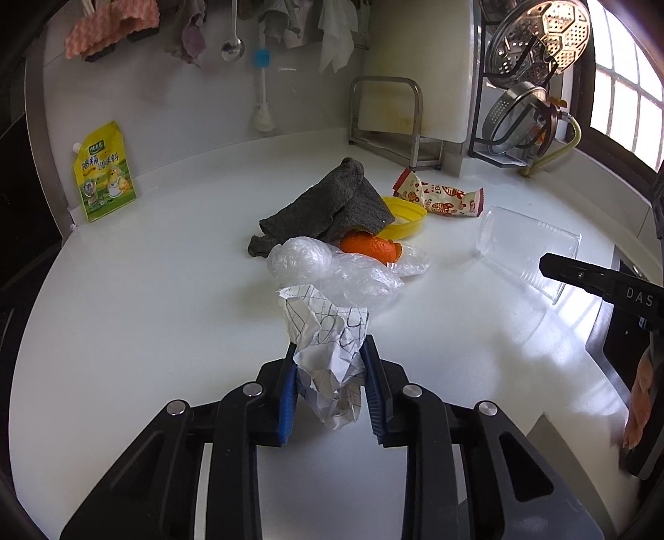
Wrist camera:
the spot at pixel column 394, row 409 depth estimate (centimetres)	7.3
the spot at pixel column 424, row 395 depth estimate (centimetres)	7.4
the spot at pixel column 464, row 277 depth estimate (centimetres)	20.9
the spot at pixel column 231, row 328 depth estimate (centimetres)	17.0
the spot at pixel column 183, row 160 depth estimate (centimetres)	40.2
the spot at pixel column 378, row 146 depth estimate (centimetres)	45.7
